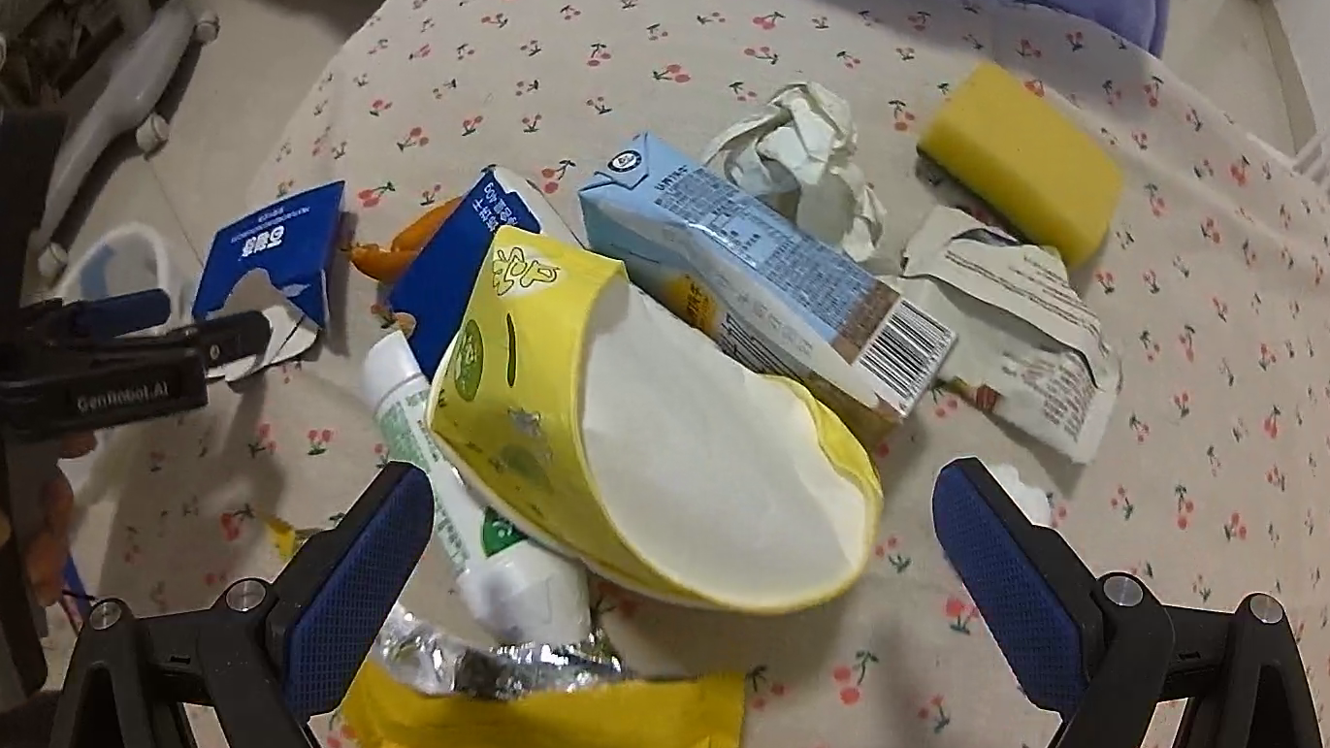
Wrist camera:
**Where along the depth axis is the yellow wrapper at x=546, y=738, counting from the camera, in cm?**
12.4

**Where along the depth axis is the pale blue milk carton at x=751, y=274, counting from the camera, in cm?**
16.4

**Where along the depth axis is the crushed yellow paper bowl at x=683, y=439, counting from the camera, in cm?**
10.4

**Where along the depth axis is the white tube at x=470, y=486, counting from the camera, in cm?**
15.2

**Where along the depth axis is the torn printed wrapper at x=1021, y=331, counting from the camera, in cm?**
19.1

**Where along the depth axis is the yellow sponge at x=1021, y=166, counting from the camera, in cm?**
20.7

**Would a 2 cm slot accommodate the pale blue milk carton at x=751, y=274 widthwise?**
no

